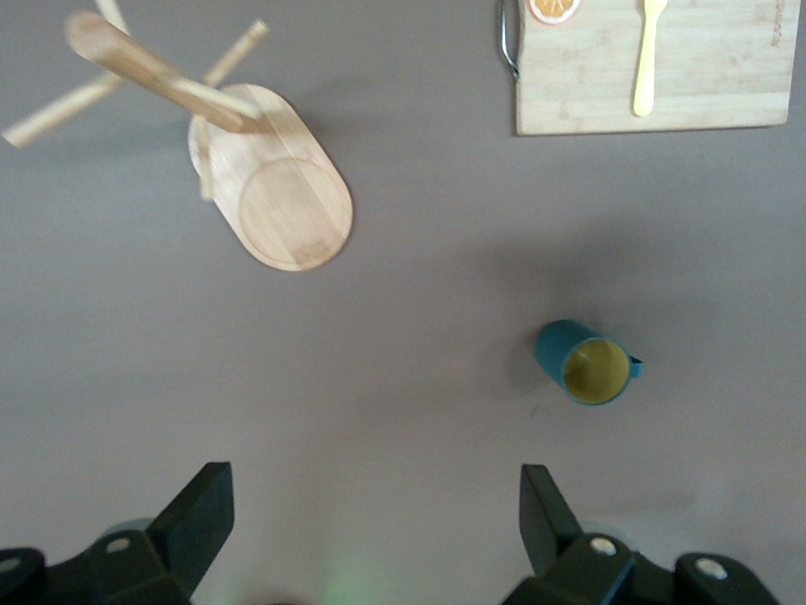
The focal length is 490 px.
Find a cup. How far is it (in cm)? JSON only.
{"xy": [583, 359], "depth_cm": 60.5}
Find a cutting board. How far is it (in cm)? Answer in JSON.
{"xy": [726, 51], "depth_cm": 56.0}
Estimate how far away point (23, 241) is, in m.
0.554
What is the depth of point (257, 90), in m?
0.532
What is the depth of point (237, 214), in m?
0.560
